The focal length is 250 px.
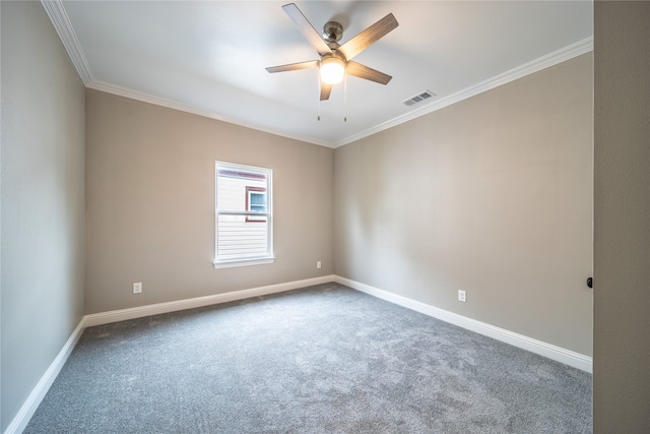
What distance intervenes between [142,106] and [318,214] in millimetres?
2933

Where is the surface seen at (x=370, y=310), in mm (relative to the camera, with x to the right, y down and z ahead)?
(601, 1243, 3271)

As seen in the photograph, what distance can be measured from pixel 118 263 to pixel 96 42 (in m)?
2.21

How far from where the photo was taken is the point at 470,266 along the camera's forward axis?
2.75 metres

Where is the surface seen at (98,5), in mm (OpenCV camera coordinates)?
(-1588, -1478, 1720)

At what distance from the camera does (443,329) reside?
271 centimetres

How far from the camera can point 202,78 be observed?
8.55 feet

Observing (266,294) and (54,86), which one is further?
(266,294)

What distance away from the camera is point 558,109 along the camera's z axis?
2164 millimetres

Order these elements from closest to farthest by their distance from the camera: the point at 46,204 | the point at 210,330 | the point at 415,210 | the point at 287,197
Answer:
the point at 46,204, the point at 210,330, the point at 415,210, the point at 287,197

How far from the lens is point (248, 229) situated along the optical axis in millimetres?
3881

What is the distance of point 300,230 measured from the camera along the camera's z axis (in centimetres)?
436

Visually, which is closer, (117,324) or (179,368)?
(179,368)

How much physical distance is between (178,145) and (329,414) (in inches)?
132

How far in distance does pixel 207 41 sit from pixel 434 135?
2616 mm

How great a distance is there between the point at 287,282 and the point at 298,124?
258cm

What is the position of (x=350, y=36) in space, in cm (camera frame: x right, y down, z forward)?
(21, -147, 200)

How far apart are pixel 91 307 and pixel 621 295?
401cm

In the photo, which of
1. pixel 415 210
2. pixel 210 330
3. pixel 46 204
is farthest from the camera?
pixel 415 210

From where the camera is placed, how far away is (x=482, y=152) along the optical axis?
2.65m

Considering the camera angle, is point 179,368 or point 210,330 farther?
point 210,330

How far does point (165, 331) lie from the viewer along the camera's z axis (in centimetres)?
260

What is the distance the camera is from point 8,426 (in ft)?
4.23
